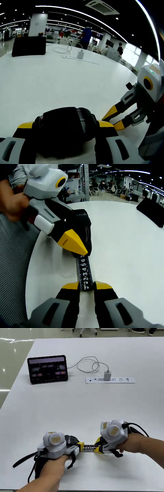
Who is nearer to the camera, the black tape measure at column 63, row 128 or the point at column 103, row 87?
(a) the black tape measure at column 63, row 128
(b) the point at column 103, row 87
(a)
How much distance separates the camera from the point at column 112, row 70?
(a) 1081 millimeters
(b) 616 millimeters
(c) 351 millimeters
(b)
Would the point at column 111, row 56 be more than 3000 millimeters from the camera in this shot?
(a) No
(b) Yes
(a)
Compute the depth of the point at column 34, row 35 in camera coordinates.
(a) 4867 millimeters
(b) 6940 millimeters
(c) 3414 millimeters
(c)
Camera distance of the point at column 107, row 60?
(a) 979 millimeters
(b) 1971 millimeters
(a)
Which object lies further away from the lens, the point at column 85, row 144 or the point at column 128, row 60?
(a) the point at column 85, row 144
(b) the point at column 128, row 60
(b)
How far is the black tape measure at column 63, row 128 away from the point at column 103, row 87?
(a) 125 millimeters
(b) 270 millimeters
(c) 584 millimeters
(b)
